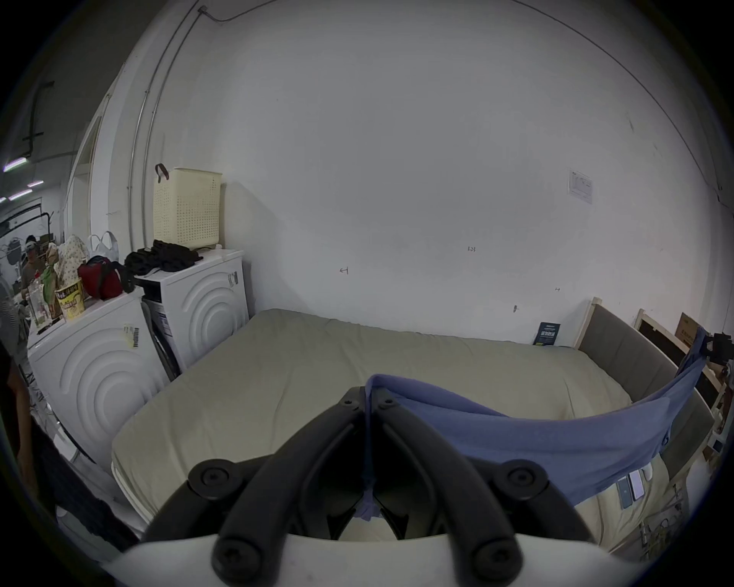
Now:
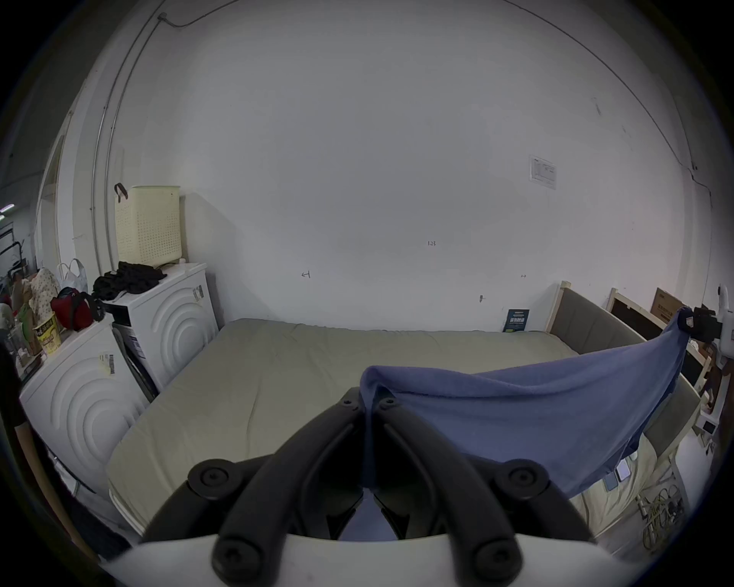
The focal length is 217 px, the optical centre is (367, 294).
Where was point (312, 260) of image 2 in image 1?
[352, 256]
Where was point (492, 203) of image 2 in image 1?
[532, 213]
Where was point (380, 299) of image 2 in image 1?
[417, 301]
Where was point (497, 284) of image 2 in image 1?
[532, 295]
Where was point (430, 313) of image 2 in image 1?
[464, 320]
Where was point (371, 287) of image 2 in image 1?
[408, 288]
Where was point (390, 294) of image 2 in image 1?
[427, 297]
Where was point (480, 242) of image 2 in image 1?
[518, 251]
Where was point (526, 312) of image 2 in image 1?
[557, 326]
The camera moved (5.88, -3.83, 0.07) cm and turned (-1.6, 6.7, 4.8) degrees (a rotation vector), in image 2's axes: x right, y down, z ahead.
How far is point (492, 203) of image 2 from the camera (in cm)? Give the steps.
In image 1: (532, 213)
Lens distortion: too large to triangulate
Estimated depth ≈ 95.2 cm
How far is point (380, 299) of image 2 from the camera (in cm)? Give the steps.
In image 1: (417, 301)
Lens distortion: small
Without the rotation = (417, 301) rotated by (1.6, -6.7, -4.8) degrees = (391, 292)
Parallax in x = 391 − 380 = 11 px
Pixels from centre = 391 − 367 = 24 px
Depth = (focal length × move right − pixels from centre × move ahead) ÷ parallax = (217 × 5.88 − 24 × 0.07) ÷ 11 = (1275.96 − 1.68) ÷ 11 = 1274.28 ÷ 11 = 115.8 cm
